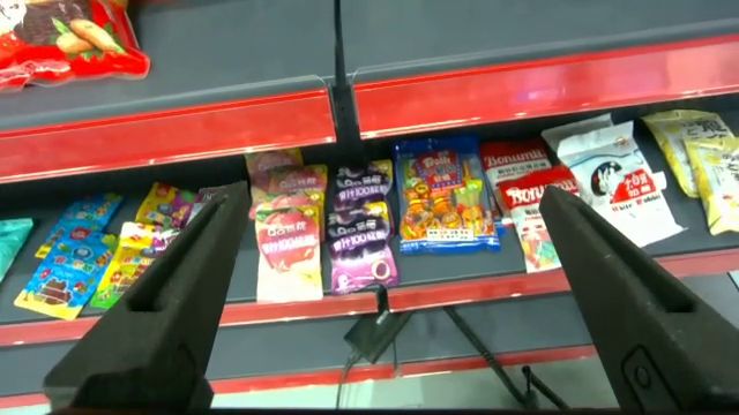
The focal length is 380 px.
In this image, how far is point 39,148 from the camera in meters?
0.291

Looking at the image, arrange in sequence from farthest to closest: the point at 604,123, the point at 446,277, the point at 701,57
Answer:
1. the point at 604,123
2. the point at 446,277
3. the point at 701,57

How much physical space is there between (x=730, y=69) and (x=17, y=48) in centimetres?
53.1

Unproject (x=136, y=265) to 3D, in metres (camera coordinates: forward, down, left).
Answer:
(0.713, 0.089, 0.444)

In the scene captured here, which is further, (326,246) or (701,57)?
(326,246)

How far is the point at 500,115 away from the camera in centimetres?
27.1

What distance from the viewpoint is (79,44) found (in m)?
0.297

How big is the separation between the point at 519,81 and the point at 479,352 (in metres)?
0.789

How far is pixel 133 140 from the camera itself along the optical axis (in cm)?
29.2

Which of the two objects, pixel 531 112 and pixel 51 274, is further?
pixel 51 274

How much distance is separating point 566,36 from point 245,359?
3.091ft

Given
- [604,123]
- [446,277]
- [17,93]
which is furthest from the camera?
[604,123]

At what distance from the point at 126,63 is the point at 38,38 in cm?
6.8

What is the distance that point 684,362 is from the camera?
0.068 metres

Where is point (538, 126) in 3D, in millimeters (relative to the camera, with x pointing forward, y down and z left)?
(725, -180, -328)

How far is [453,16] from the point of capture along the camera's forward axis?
289 mm

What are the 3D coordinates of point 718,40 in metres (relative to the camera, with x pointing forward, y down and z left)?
(0.248, -0.119, -0.232)

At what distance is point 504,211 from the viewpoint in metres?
0.637

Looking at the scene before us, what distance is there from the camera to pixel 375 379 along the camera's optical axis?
954 mm

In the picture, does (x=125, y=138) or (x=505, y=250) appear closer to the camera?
(x=125, y=138)

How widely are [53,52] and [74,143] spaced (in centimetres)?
8.0

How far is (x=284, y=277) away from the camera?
628 mm

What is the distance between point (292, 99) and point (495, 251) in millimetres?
455
